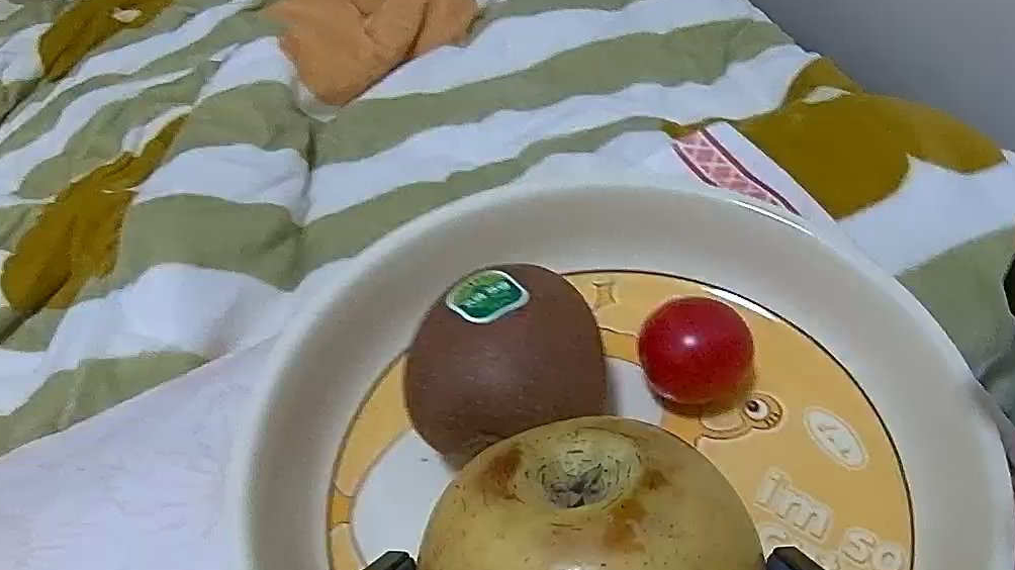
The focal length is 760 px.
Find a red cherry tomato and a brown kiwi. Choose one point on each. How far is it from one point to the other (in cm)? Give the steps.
Red cherry tomato: at (695, 347), depth ≈ 20.7 cm
Brown kiwi: at (498, 360), depth ≈ 18.2 cm
Offset across the image ≈ 5.1 cm
Depth offset = 20.7 - 18.2 = 2.5 cm
Distance = √(offset across the image² + depth offset²) = √(5.1² + 2.5²) = 5.7 cm
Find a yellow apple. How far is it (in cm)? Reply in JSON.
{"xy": [588, 565], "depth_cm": 11.9}
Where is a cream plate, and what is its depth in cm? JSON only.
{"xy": [857, 452], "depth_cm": 21.4}
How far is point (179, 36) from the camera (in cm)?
70.0
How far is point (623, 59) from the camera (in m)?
0.65
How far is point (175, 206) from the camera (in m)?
0.47
